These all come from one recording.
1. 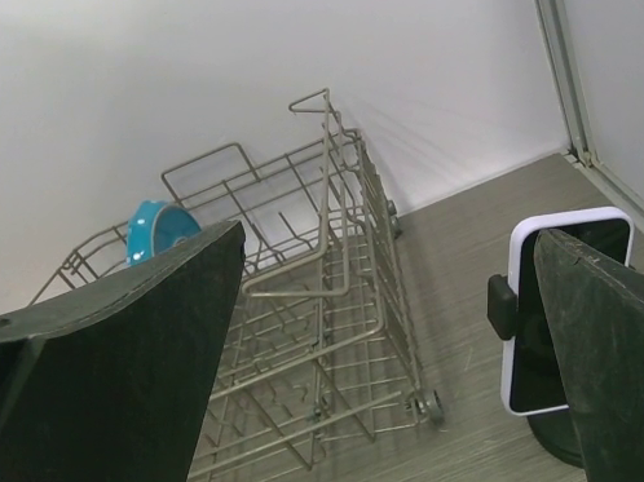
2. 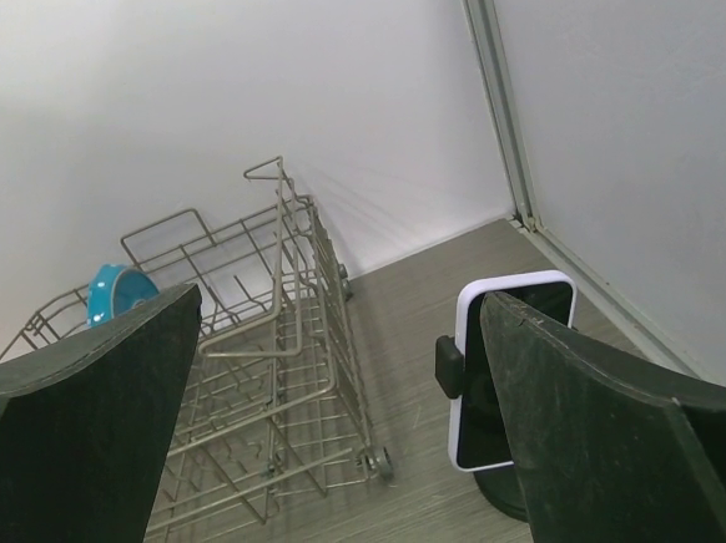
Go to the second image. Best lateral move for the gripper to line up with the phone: right.
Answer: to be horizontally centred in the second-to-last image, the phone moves left.
